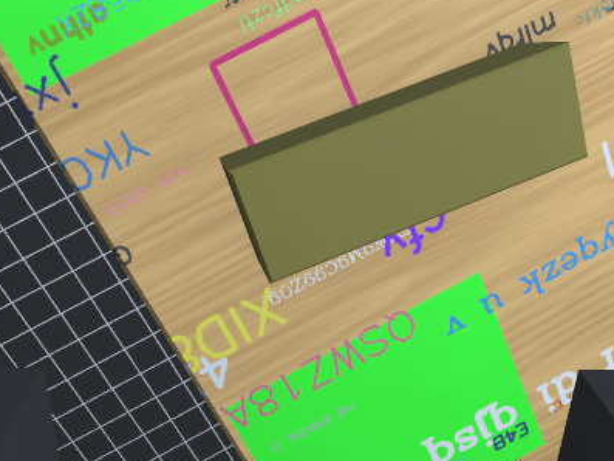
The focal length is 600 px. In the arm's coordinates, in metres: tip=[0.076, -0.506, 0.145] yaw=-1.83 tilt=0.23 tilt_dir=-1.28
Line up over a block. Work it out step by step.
Block: at (407, 157)
Going straight down, the gripper lands at: (225, 219)
Offset right in the picture ≈ 0.054 m
Offset up in the picture ≈ 0.025 m
Picture right, in the arm's axes = (cos(yaw), sin(yaw)) = (cos(-1.83), sin(-1.83)) = (-0.256, -0.967)
Picture up, in the arm's axes = (-sin(yaw), cos(yaw)) = (0.967, -0.256)
Move = offset right × picture right + offset up × picture up = 0.054 × (-0.256, -0.967) + 0.025 × (0.967, -0.256) = (0.010, -0.059) m
Target = tip + move = (0.076, -0.506) + (0.010, -0.059) = (0.086, -0.565) m
Distance to move = √(0.010² + (-0.059)²) = 0.060 m
Lined up to begin with (within 0.02 m)? 0.060 ≥ 0.02, so no
